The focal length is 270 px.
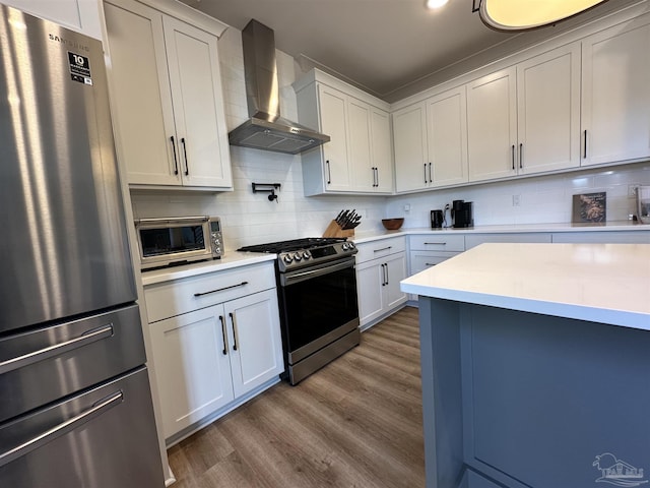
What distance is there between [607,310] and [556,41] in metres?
2.94

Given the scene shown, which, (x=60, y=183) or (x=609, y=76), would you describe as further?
(x=609, y=76)

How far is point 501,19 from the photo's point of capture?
109 centimetres

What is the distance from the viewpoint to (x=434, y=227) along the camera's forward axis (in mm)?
3375

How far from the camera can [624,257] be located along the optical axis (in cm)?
99

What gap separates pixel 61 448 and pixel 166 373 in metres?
0.48

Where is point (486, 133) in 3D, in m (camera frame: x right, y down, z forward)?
(1.64, -1.12, 2.77)

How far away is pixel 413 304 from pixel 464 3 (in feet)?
9.39

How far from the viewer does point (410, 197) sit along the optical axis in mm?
3662

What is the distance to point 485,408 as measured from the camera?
975 millimetres

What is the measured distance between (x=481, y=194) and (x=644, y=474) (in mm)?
2835

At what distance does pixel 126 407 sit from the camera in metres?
1.06

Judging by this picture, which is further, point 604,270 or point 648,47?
point 648,47

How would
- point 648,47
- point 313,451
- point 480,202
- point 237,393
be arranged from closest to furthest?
point 313,451, point 237,393, point 648,47, point 480,202

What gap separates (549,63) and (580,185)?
3.72ft

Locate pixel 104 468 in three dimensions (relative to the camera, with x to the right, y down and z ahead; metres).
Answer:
(-0.80, 0.81, 0.99)

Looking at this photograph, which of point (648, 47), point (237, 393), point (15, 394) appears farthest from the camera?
point (648, 47)

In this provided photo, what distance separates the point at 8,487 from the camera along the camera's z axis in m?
0.81

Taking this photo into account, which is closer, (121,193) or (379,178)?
(121,193)

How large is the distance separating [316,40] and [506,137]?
204 cm

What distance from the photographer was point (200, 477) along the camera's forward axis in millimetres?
1267

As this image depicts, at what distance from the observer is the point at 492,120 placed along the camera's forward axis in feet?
8.94

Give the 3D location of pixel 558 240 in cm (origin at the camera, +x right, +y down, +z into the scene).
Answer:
(193, -3, 226)
